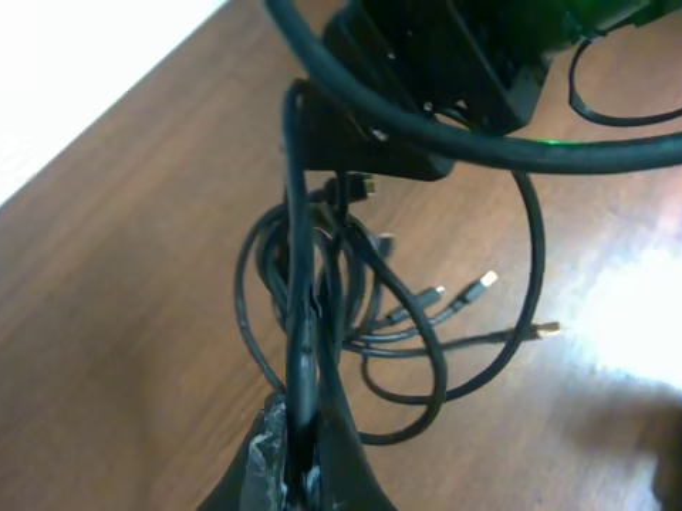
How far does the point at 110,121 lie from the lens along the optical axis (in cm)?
59.6

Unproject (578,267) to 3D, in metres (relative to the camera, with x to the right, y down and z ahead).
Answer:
(0.241, 0.012, 0.483)

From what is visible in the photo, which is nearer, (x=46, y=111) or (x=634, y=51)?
(x=46, y=111)

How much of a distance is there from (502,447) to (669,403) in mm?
155

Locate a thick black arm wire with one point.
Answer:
(594, 154)

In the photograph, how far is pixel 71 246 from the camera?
1.683ft

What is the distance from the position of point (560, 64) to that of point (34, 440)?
2.424ft

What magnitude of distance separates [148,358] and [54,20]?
0.39 m

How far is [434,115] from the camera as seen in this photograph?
157 mm

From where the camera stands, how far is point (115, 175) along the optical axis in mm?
556

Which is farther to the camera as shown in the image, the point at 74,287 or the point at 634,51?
the point at 634,51

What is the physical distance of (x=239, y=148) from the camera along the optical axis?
56.7 centimetres

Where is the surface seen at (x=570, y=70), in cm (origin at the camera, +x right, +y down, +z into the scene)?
(27.9, -22.7, 57.9)

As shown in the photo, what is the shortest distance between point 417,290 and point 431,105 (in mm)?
334

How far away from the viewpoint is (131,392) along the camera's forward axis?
0.44m

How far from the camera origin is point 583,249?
492mm

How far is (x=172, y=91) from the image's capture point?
615mm

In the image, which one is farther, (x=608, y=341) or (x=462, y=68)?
(x=608, y=341)
